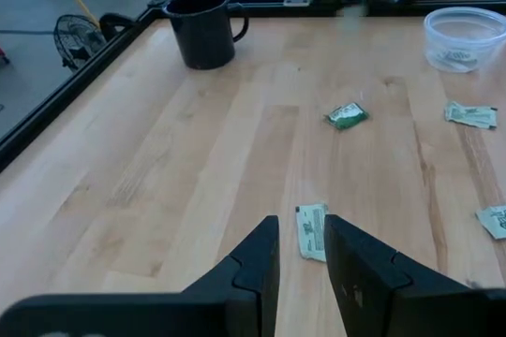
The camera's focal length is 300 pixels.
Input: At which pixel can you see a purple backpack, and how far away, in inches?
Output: Not in frame.
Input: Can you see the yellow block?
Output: No.
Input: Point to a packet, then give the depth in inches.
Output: x=311, y=230, 10.9 inches
